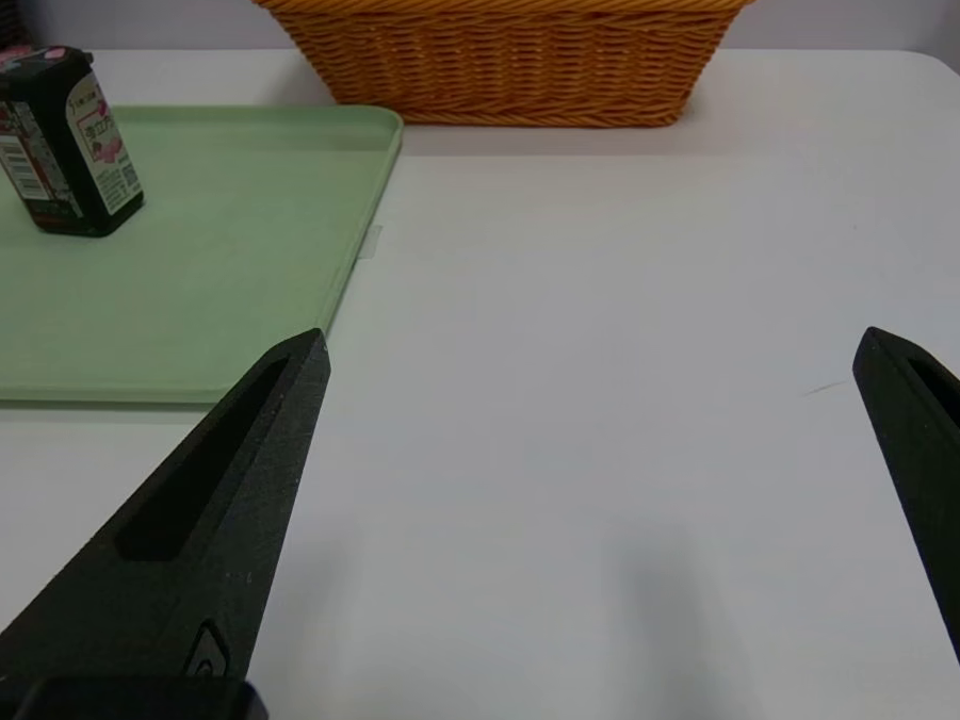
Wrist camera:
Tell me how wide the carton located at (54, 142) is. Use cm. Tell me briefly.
The width of the carton located at (54, 142) is 5.5cm.
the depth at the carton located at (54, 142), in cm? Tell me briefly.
The range from the camera to the carton located at (54, 142) is 31.4cm.
